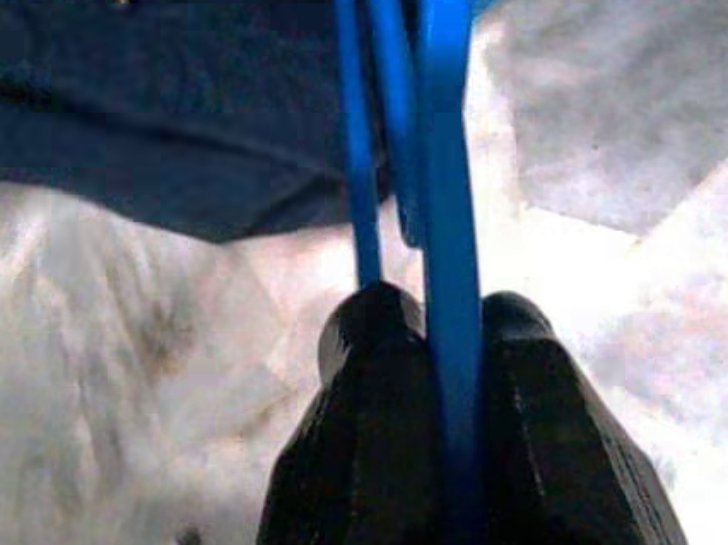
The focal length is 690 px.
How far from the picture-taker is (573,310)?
807mm

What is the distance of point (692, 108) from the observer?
0.806 metres

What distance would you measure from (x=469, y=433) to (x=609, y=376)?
0.739m

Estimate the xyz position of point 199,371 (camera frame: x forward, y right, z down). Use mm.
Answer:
(1150, -275, 166)

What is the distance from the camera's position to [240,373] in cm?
109.1

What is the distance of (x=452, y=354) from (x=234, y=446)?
1.023 m

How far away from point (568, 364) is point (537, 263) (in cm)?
80.0

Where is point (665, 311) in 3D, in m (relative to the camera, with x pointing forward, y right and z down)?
(0.748, 0.332, 0.044)

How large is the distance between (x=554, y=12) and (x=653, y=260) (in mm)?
404

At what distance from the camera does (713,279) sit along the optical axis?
731 millimetres

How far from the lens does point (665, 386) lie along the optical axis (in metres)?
0.722

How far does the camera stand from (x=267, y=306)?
1103 mm

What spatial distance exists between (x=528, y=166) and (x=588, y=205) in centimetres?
10.6

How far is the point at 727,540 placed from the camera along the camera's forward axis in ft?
2.119

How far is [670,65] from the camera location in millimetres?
839

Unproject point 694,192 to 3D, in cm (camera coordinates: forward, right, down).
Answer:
(77.3, 37.5, -9.1)

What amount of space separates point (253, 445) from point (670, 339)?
60.3 centimetres

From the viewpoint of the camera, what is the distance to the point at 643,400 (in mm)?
730
